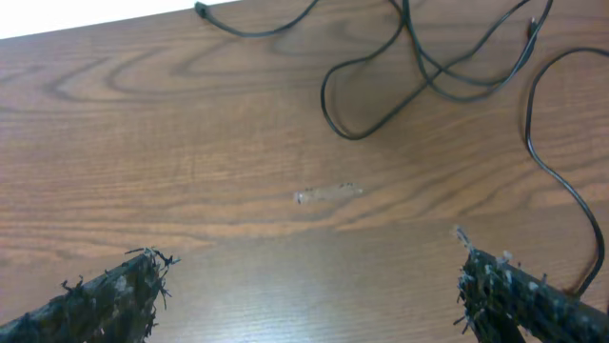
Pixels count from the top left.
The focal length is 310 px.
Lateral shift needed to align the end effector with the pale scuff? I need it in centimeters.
The left-right offset of the pale scuff with respect to the end effector is 3.0 centimetres right.
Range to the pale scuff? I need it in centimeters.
Looking through the camera, the pale scuff is about 37.4 centimetres away.
